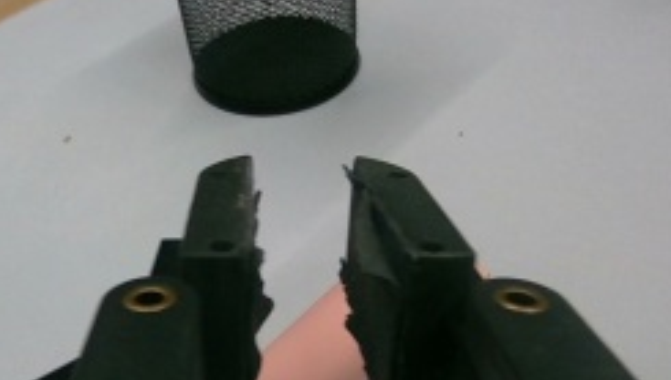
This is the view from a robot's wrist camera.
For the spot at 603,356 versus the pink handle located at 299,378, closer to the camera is the spot at 603,356.
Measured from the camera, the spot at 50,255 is 8.6 inches away.
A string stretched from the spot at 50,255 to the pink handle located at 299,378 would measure 4.9 inches.
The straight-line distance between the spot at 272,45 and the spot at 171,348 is 8.6 inches.
